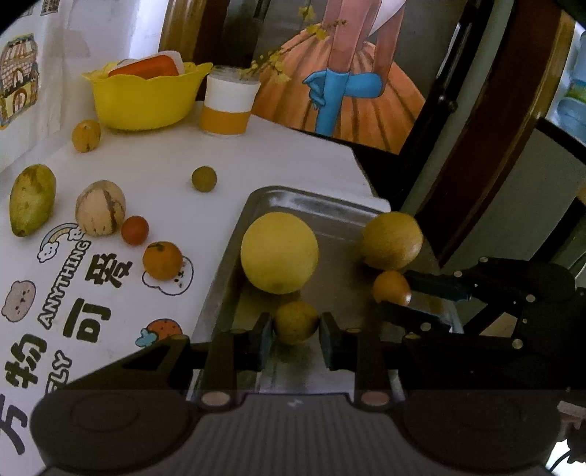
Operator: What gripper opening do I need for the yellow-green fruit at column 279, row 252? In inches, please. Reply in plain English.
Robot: The physical width of the yellow-green fruit at column 279, row 252 comes out to 2.1 inches.
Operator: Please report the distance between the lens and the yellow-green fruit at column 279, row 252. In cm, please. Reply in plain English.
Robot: Measured from the camera, the yellow-green fruit at column 279, row 252 is 17.7 centimeters away.
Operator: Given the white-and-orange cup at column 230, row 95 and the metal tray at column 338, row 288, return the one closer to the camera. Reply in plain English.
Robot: For the white-and-orange cup at column 230, row 95 versus the metal tray at column 338, row 288, closer to the camera is the metal tray.
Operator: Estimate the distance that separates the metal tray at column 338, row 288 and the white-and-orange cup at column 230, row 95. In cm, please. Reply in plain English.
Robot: The vector from the metal tray at column 338, row 288 to the white-and-orange cup at column 230, row 95 has a length of 31.2 centimeters.
